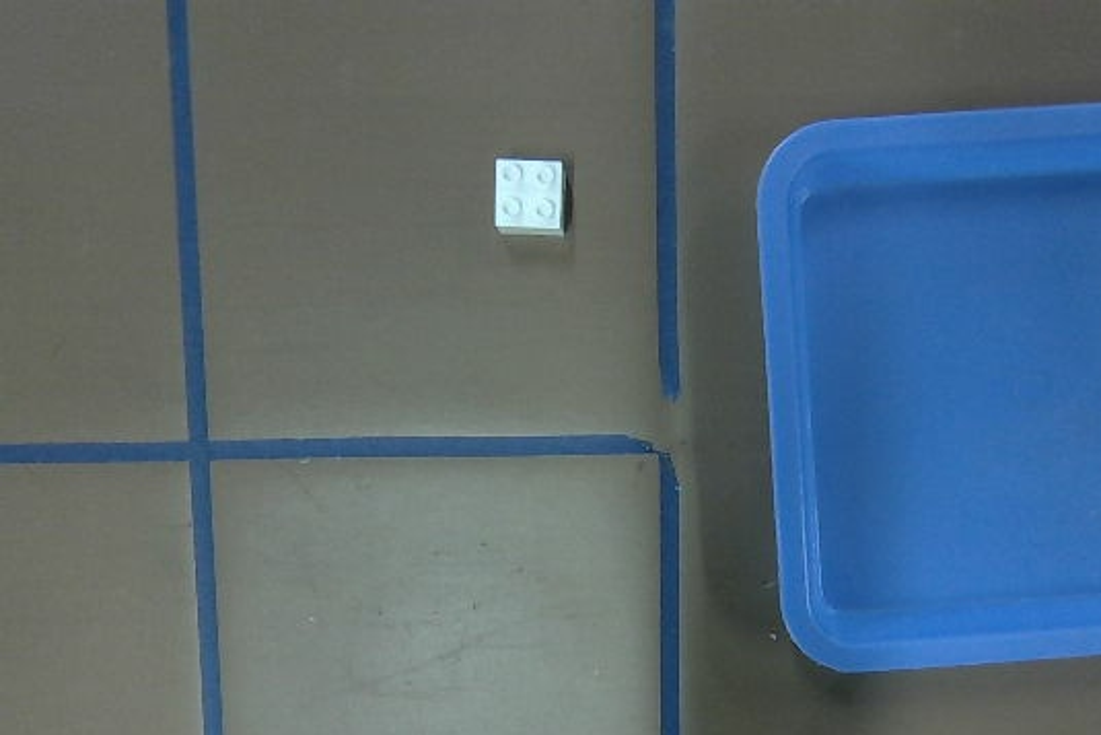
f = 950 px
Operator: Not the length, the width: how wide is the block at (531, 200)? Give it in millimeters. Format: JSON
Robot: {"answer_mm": 37}
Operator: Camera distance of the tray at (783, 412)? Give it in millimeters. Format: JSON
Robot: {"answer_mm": 461}
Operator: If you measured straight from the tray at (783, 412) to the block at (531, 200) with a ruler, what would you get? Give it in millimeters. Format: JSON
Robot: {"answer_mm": 163}
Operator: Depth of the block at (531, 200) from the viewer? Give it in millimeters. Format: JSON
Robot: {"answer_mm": 473}
